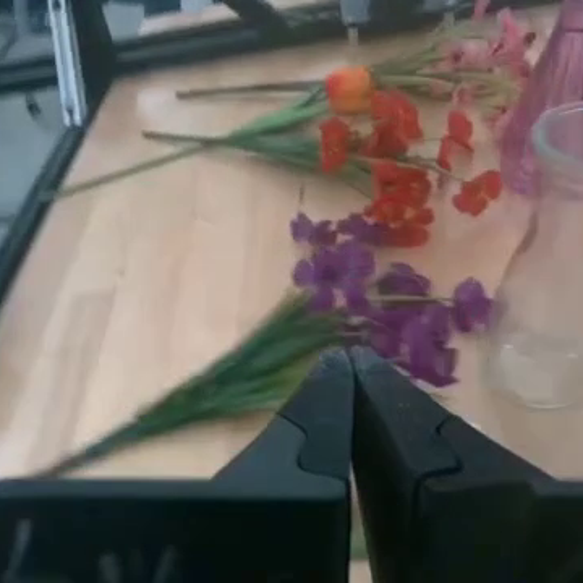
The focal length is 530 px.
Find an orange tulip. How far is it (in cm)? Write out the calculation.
Position in the image: (348, 81)
Edges: (326, 90), (373, 90)
Span in the image = 373 - 326 = 47 px
Actual span ≈ 4.2 cm
Distance = focal length * actual span / span in the image = 530 * 4.2 / 47 = 47.4 cm
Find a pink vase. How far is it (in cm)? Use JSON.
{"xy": [569, 78], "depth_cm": 32.9}
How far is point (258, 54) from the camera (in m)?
0.611
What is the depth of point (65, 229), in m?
0.444
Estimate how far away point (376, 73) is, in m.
0.495
